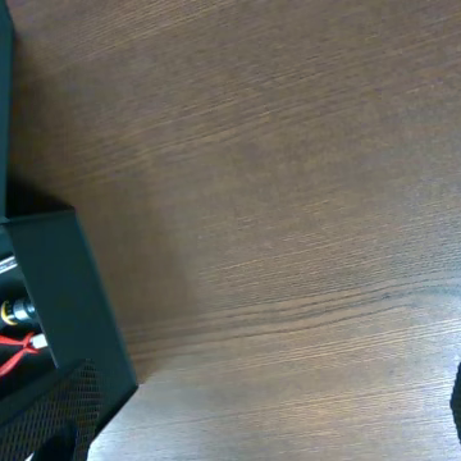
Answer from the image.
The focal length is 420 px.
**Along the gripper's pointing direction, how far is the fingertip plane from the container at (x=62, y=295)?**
21.5 centimetres from the fingertips.

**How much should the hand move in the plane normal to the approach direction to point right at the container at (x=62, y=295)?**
It's 17.8 centimetres to the left and 12.1 centimetres down.

